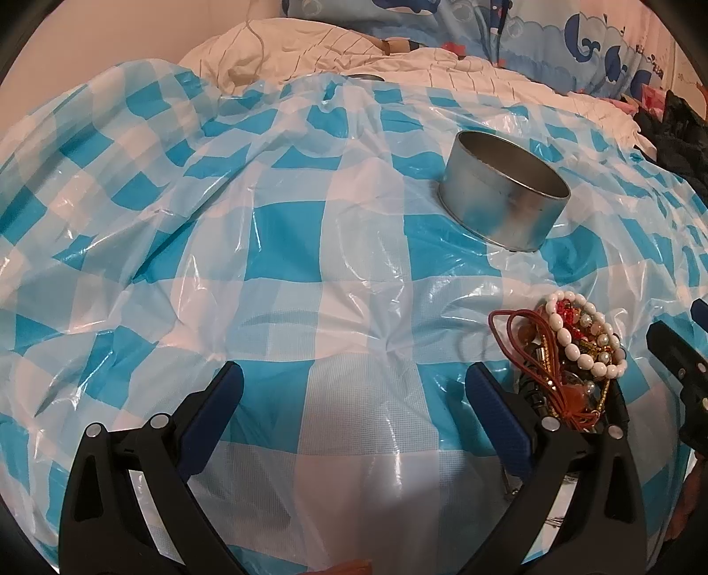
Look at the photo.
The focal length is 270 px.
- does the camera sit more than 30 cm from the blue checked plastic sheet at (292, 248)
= no
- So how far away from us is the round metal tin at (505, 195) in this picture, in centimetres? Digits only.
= 14.1
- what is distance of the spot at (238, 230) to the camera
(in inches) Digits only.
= 7.0
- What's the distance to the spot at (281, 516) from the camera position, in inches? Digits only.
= 2.9
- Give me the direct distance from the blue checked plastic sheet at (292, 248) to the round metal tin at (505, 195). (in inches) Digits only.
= 5.4
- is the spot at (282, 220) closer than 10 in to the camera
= yes
